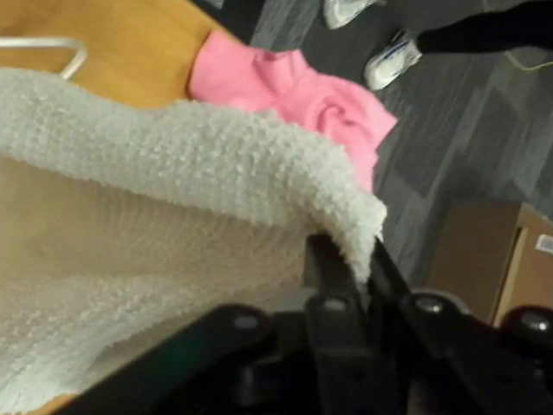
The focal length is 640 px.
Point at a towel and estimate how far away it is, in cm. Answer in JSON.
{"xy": [168, 232], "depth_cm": 19.4}
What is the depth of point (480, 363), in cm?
10.1
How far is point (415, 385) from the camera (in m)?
0.122
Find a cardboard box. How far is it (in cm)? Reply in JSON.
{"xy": [503, 255], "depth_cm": 194.6}
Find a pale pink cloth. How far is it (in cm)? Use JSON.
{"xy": [245, 77], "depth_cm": 53.8}
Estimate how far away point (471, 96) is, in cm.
212.0
